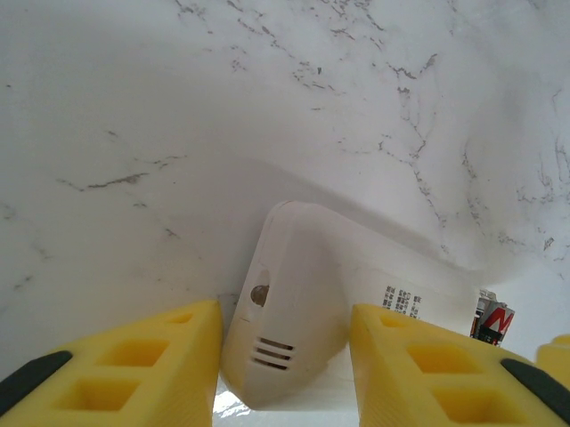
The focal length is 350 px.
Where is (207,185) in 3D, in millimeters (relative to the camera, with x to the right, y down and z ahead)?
(-20, -7, 91)

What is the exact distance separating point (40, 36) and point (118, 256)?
48 mm

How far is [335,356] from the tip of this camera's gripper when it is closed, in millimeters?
16

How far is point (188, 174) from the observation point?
88mm

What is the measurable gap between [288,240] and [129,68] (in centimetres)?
5.5

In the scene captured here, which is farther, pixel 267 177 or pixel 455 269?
pixel 455 269

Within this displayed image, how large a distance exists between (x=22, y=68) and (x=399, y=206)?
0.389 ft

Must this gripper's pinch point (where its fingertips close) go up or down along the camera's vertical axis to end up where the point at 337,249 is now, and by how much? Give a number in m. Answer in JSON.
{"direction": "up", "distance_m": 0.020}

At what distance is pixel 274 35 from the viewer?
99mm

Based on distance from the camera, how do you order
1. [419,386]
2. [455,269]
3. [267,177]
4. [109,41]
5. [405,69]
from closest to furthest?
[419,386] → [109,41] → [267,177] → [405,69] → [455,269]

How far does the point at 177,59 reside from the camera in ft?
0.278

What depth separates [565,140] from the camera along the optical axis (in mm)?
217

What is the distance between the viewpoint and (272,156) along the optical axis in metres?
0.101

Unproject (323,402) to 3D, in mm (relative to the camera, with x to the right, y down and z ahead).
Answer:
(11, 52, 95)

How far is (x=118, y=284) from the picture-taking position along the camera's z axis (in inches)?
3.16

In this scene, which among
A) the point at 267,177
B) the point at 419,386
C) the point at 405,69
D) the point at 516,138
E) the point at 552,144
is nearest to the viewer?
the point at 419,386

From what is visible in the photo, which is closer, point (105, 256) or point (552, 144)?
point (105, 256)

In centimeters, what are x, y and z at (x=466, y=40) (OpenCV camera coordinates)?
(8.0, -7.6, 15.2)

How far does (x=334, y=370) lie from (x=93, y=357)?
60 millimetres

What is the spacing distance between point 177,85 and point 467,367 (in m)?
0.087

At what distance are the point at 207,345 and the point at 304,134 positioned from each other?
6.5 cm

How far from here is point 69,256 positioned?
0.075 m

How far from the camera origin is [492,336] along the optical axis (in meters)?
0.147

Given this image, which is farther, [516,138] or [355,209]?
[516,138]

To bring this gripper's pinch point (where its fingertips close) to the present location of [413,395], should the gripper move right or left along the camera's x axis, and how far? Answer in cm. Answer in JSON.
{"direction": "right", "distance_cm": 1.9}

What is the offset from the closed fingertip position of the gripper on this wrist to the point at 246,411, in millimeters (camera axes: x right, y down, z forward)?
(-12, 28, 6)

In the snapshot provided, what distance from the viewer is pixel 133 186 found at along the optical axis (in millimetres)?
81
